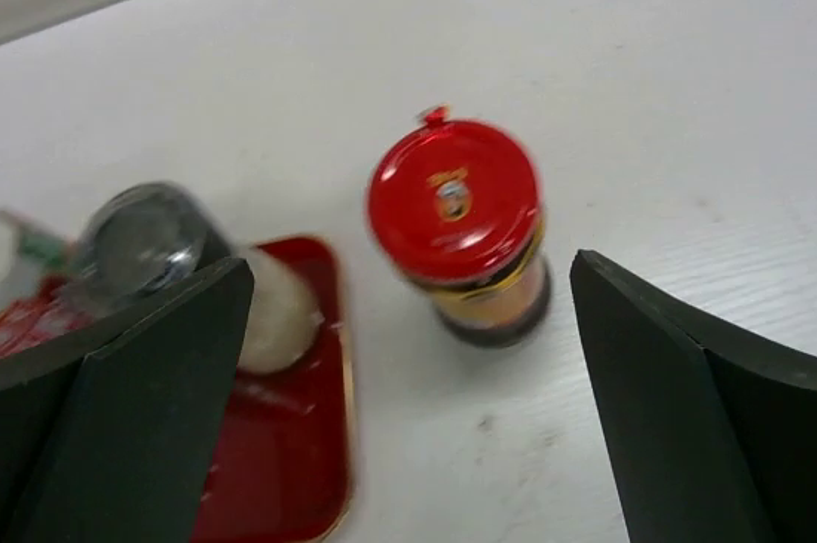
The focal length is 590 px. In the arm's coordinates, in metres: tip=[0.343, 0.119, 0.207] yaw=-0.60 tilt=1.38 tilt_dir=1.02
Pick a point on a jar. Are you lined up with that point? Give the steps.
Jar: at (453, 208)
Going straight down, the gripper lands at: (507, 394)
Offset right in the image ≈ 0.001 m
Offset up in the image ≈ 0.043 m
Image right, in the arm's axes = (cos(yaw), sin(yaw)) = (cos(-0.60), sin(-0.60)) = (0.825, -0.565)
Image up, in the arm's axes = (-sin(yaw), cos(yaw)) = (0.565, 0.825)
Move = offset right × image right + offset up × image up = 0.001 × (0.825, -0.565) + 0.043 × (0.565, 0.825) = (0.025, 0.035) m
New position = tip + move = (0.343, 0.119) + (0.025, 0.035) = (0.368, 0.154) m
Length of the move = √(0.025² + 0.035²) = 0.043 m
Lined up (within 0.02 m)? 0.043 ≥ 0.02, so no
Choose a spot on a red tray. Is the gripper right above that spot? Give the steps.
Red tray: at (280, 482)
Going straight down, the gripper lands at: (507, 394)
Offset right in the image ≈ -0.126 m
Offset up in the image ≈ -0.041 m
Image right, in the arm's axes = (cos(yaw), sin(yaw)) = (cos(-0.60), sin(-0.60)) = (0.825, -0.565)
Image up, in the arm's axes = (-sin(yaw), cos(yaw)) = (0.565, 0.825)
Move = offset right × image right + offset up × image up = -0.126 × (0.825, -0.565) + (-0.041) × (0.565, 0.825) = (-0.127, 0.037) m
New position = tip + move = (0.343, 0.119) + (-0.127, 0.037) = (0.216, 0.156) m
Length of the move = √((-0.127)² + 0.037²) = 0.132 m
Lined up (within 0.02 m)? 0.132 ≥ 0.02, so no
